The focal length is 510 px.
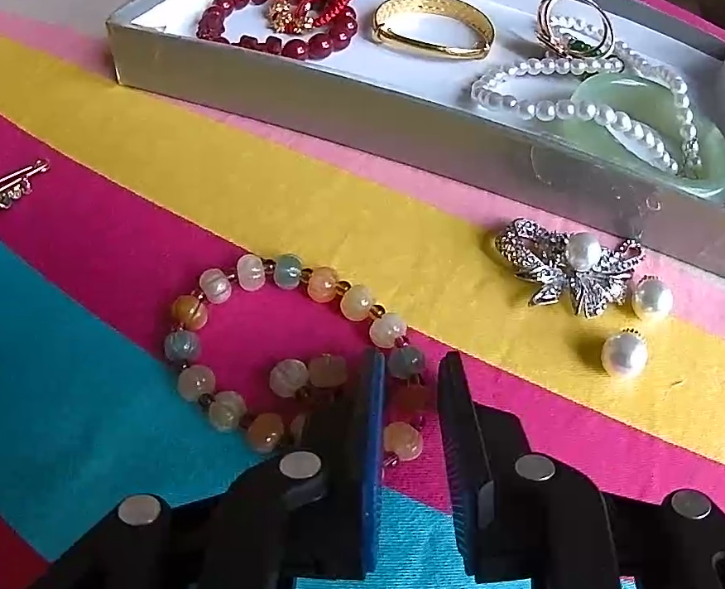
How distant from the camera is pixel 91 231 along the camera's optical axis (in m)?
0.153

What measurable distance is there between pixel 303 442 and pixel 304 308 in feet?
0.193

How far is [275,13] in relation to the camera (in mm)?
221

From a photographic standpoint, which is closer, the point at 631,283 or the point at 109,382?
the point at 109,382

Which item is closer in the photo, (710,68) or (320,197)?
(320,197)

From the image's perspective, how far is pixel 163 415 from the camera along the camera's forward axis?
0.123m

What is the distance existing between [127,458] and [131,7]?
0.180 m

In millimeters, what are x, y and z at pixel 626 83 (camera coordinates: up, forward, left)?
(91, 188, -115)

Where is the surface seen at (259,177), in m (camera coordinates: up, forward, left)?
(0.039, 0.169, 0.036)

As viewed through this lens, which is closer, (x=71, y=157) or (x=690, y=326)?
(x=690, y=326)

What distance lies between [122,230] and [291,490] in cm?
11.6

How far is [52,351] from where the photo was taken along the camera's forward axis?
0.129 metres

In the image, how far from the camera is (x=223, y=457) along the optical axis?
119 millimetres

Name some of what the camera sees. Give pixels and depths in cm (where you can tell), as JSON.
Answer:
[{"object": "silver bow brooch", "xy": [573, 269], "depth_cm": 14.6}, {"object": "red bead bracelet", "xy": [276, 16]}, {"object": "grey tray", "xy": [309, 89], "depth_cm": 16.3}, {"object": "pastel bead bracelet", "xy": [259, 336]}]

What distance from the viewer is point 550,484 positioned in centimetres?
7.0

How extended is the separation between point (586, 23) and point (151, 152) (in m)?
0.245

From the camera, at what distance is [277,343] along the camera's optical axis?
137 millimetres

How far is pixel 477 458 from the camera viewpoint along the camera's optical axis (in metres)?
0.080
